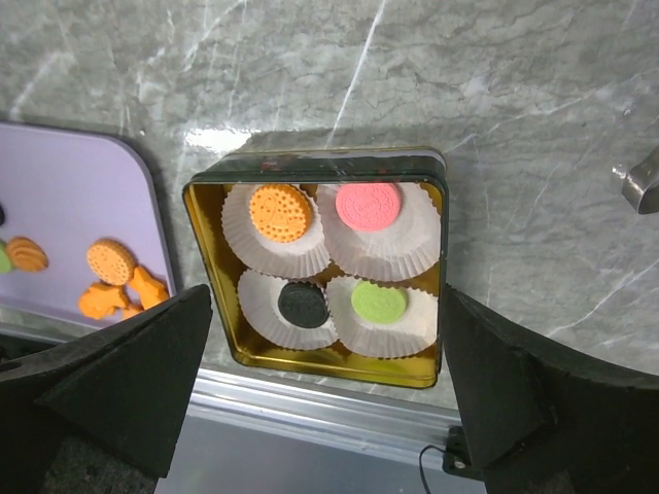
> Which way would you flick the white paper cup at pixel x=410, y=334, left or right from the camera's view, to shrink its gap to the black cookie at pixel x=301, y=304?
left
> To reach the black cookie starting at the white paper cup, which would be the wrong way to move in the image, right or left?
right
